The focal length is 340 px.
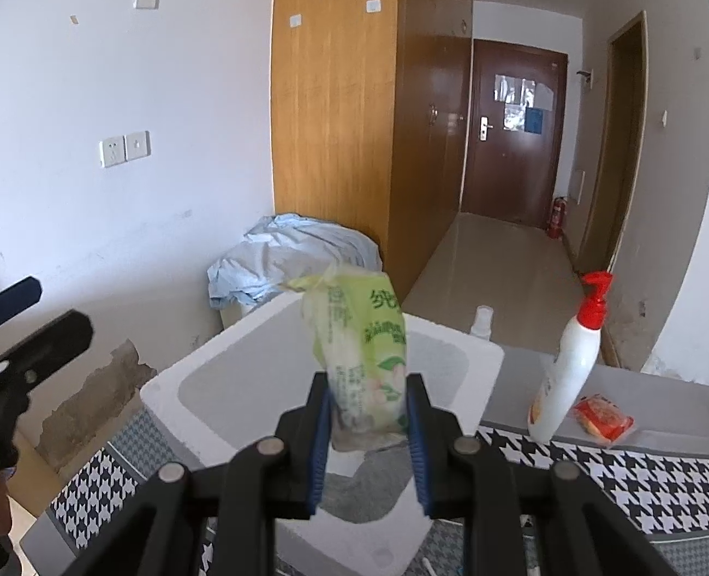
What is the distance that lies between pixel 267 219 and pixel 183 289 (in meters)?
0.561

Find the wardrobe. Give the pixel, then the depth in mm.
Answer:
(334,116), 1269 mm

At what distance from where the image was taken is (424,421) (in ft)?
0.303

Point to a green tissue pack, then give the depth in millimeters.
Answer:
(364, 362), 116 millimeters

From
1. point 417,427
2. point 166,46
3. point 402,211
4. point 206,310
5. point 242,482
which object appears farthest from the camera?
point 402,211

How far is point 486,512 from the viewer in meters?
0.053

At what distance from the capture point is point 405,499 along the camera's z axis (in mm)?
124

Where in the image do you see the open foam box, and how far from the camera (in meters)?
(203, 389), 0.198 meters

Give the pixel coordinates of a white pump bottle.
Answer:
(569, 378)

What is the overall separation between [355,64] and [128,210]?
3.273ft

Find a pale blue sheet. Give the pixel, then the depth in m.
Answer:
(291, 258), 1.278 m

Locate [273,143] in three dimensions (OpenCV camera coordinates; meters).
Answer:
(-0.387, -0.679, 1.445)

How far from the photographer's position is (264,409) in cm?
25.3

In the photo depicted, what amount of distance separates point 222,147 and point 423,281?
152.2 centimetres

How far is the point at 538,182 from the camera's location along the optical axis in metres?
3.118

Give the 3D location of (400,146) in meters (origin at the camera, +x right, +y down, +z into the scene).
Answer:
(0.194, -0.606, 1.334)

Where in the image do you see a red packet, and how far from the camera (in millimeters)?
(605,419), 295 millimeters

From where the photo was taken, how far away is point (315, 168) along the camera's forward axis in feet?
4.662

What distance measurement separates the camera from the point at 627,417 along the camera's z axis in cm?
28.3

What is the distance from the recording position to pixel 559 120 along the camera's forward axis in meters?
2.711

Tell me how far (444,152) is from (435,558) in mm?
2435

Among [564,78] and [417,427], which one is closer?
[417,427]

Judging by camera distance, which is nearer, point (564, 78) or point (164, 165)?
point (164, 165)
